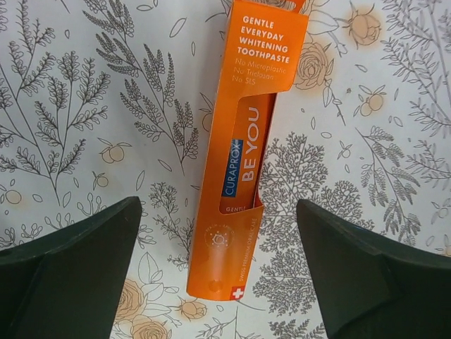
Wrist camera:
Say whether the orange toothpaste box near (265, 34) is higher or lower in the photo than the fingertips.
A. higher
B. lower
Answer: A
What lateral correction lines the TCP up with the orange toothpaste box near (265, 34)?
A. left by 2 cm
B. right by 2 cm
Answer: B
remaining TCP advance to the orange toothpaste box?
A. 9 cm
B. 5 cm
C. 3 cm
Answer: B
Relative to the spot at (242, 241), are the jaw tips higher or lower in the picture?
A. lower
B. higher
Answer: B
